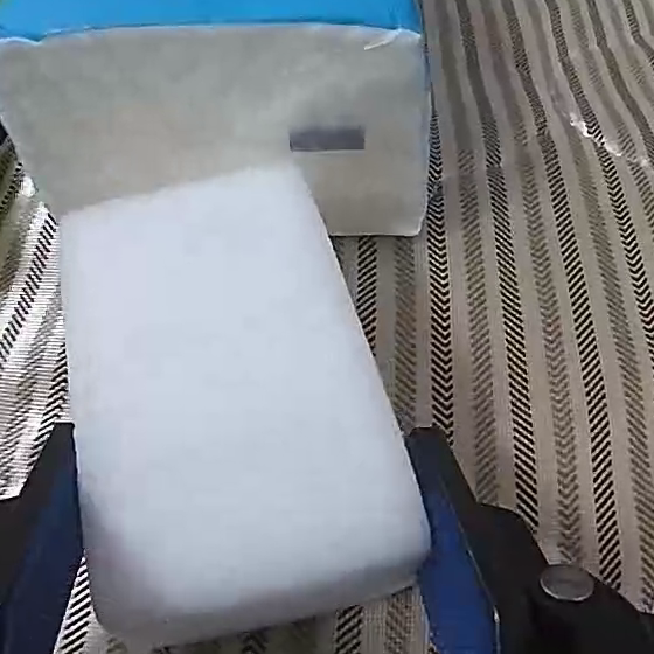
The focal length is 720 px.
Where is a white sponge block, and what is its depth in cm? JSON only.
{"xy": [243, 464], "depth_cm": 10.3}
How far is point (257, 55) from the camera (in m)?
0.13
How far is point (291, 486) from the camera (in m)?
0.10
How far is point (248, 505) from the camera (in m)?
0.10
